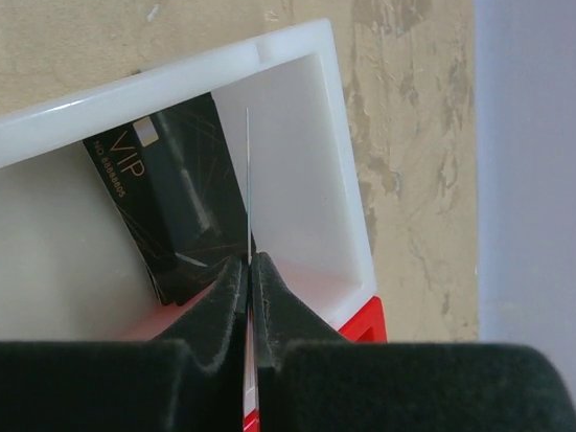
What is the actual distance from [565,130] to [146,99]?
43.1cm

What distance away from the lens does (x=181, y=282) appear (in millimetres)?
211

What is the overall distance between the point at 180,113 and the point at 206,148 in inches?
0.82

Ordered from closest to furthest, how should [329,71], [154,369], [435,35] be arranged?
[154,369] → [329,71] → [435,35]

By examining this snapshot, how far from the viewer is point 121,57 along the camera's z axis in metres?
0.189

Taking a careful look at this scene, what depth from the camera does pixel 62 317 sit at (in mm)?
184

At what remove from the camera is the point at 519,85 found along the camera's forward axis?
0.445 m

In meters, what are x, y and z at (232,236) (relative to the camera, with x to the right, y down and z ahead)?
(-0.029, 0.011, 0.229)

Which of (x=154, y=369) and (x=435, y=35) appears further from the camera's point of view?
(x=435, y=35)

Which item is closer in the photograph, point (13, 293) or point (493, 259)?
point (13, 293)

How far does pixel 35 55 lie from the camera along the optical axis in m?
0.164

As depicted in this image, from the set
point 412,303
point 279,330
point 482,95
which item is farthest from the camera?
point 482,95

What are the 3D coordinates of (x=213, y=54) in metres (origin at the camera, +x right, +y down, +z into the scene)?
(-0.022, -0.047, 0.130)

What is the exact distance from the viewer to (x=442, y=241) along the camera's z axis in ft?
1.398

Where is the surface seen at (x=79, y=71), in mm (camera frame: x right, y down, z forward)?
(-84, -58, 177)

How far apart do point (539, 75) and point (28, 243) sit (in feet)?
1.459

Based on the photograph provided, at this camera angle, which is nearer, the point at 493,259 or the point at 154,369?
the point at 154,369

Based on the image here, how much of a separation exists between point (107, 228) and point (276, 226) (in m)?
0.079

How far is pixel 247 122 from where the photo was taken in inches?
7.93

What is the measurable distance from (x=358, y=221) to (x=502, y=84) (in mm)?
339

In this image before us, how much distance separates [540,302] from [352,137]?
32.6cm

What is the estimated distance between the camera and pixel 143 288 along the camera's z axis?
20.9 centimetres

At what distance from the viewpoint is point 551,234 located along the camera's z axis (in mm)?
469
